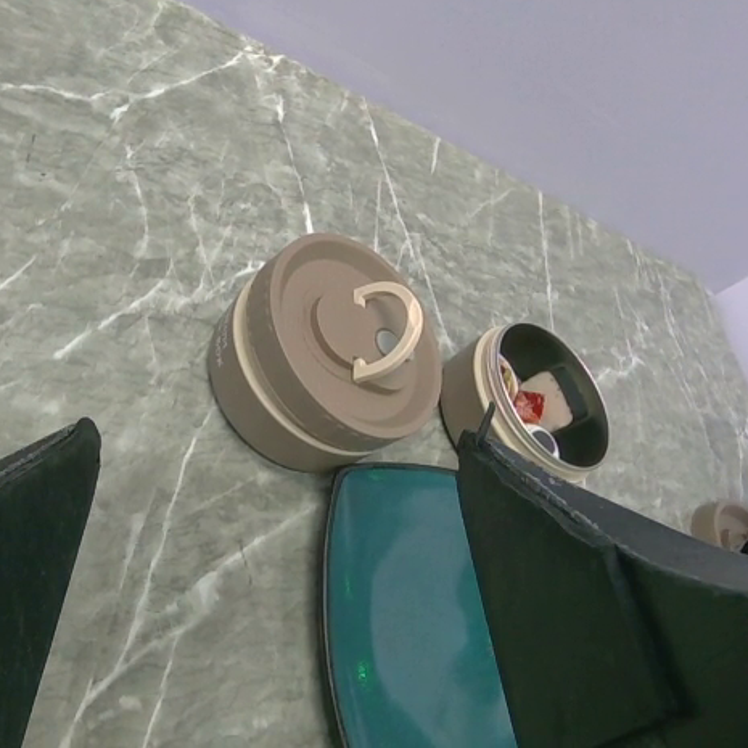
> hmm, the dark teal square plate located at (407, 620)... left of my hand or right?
right
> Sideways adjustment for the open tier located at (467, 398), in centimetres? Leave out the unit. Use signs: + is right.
+11.1
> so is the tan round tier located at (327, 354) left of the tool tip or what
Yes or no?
No
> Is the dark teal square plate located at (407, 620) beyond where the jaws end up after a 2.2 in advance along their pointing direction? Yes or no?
No
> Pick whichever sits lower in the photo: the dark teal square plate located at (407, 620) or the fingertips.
The dark teal square plate located at (407, 620)
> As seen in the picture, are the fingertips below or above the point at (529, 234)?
Below
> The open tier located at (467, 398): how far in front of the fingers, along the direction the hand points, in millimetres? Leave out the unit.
162
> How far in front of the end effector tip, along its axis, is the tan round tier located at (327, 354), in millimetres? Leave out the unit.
120
